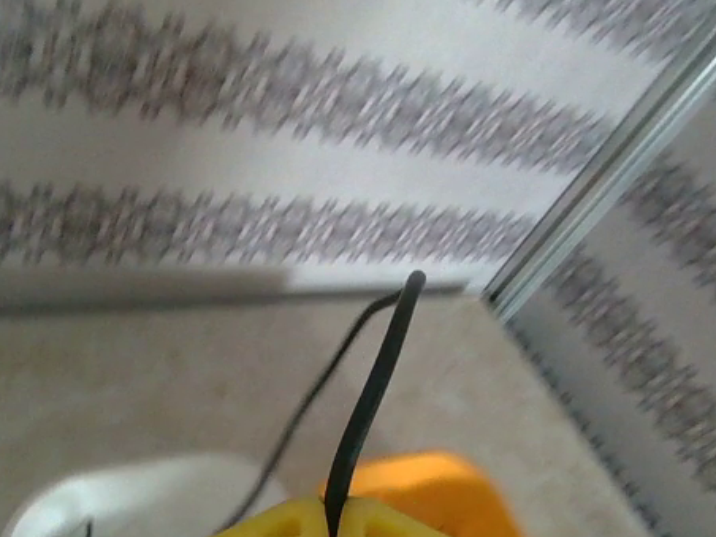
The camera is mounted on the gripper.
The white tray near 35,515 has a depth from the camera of 30.8 cm.
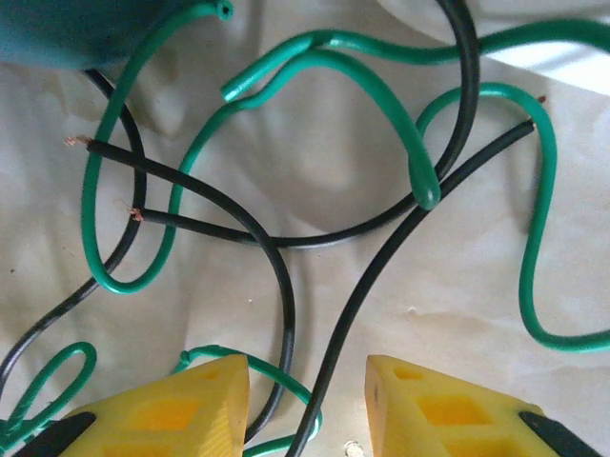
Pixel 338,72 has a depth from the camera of 9.5 cm.
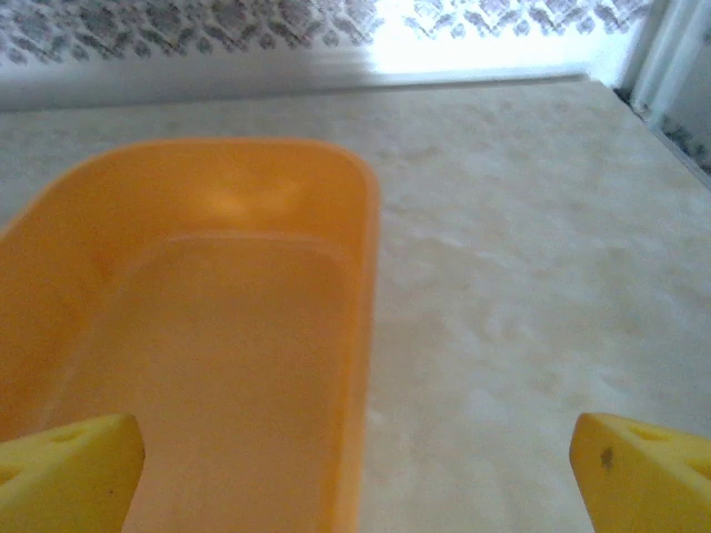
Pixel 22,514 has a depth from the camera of 6.2 cm.
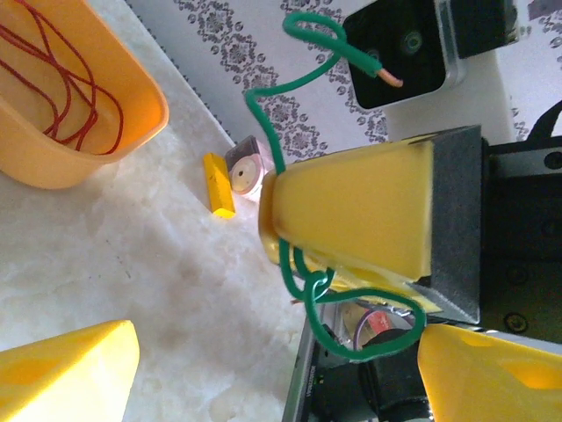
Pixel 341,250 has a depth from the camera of 7.9 cm.
